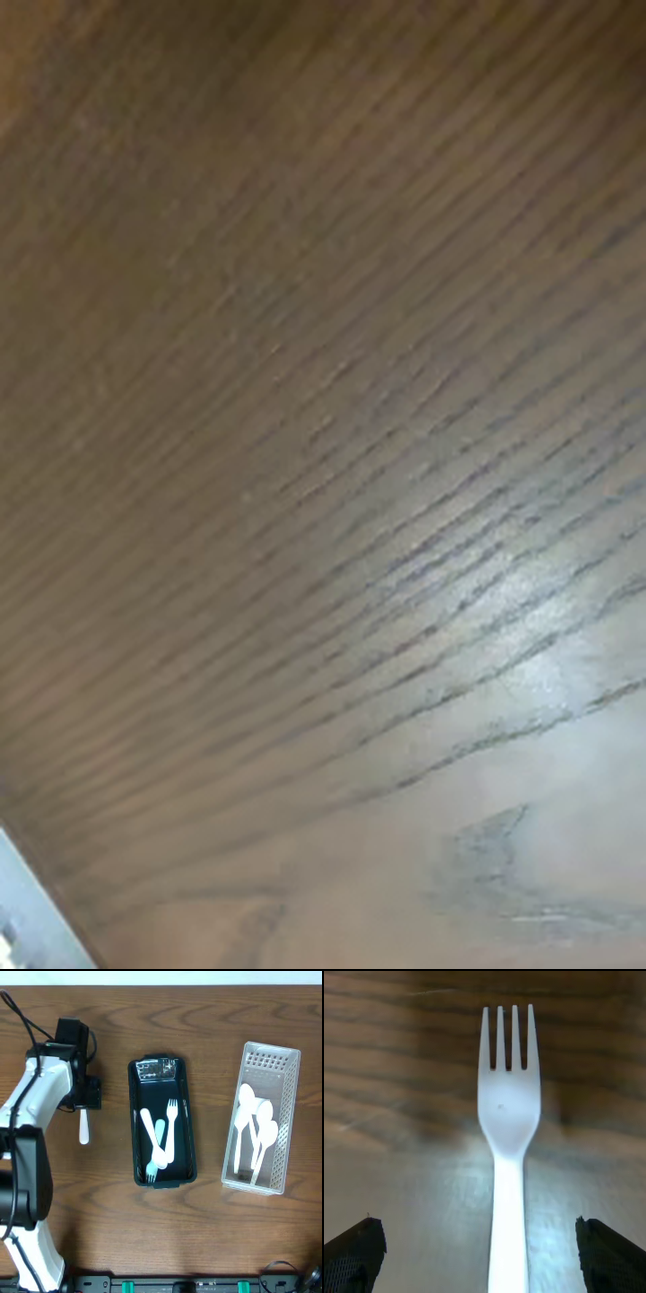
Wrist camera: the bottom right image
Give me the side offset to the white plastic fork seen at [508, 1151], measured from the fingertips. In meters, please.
right: 0.014 m
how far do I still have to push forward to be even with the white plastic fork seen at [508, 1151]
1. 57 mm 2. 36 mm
2. 36 mm
